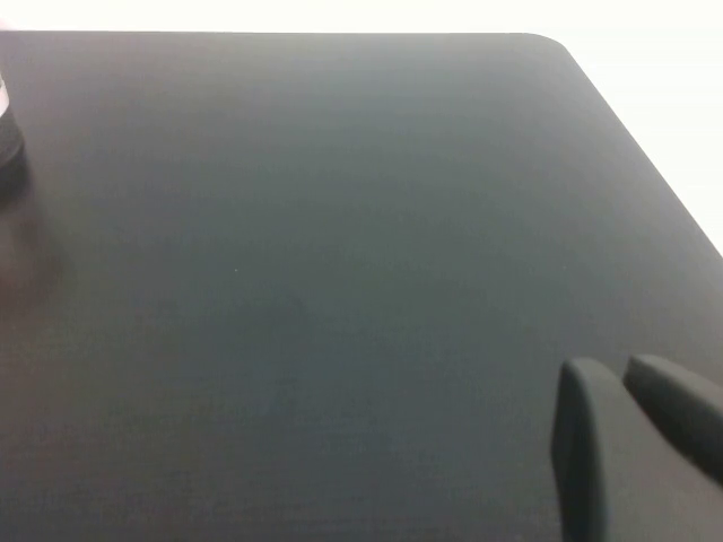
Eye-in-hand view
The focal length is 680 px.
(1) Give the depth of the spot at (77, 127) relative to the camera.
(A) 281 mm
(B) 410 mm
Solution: B
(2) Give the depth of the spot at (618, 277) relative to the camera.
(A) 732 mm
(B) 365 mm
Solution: B
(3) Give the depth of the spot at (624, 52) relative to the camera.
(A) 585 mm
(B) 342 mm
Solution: A
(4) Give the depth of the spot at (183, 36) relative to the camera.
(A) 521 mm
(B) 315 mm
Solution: A
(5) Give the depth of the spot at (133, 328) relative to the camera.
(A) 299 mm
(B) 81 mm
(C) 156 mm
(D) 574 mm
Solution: A
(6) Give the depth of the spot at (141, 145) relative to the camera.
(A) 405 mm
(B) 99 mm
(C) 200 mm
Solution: A
